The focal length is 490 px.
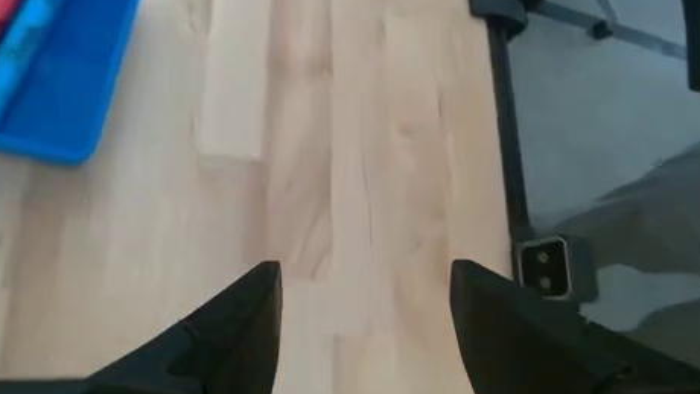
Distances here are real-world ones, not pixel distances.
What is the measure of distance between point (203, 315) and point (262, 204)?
252 mm

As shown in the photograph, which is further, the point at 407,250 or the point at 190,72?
the point at 407,250

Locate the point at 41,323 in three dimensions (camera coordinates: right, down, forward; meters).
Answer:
(-0.168, 0.069, 0.257)

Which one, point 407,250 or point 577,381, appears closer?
point 577,381

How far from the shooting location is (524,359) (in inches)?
3.02

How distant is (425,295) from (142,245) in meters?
0.19

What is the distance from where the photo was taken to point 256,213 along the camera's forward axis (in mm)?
322

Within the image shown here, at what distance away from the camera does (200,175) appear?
31.4cm

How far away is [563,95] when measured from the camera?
163.7 cm

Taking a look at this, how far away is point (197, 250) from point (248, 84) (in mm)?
124

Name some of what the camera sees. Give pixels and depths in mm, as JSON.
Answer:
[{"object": "light blue marker", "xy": [19, 44], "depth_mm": 275}]

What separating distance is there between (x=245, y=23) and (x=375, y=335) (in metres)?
0.24

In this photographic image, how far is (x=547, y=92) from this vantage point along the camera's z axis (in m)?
1.61

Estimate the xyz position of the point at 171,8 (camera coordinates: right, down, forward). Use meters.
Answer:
(-0.126, -0.133, 0.340)

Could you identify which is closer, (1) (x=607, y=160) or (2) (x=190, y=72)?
(2) (x=190, y=72)

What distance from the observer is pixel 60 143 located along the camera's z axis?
11.10 inches

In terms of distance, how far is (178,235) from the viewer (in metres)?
0.30

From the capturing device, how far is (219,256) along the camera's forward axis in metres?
0.30
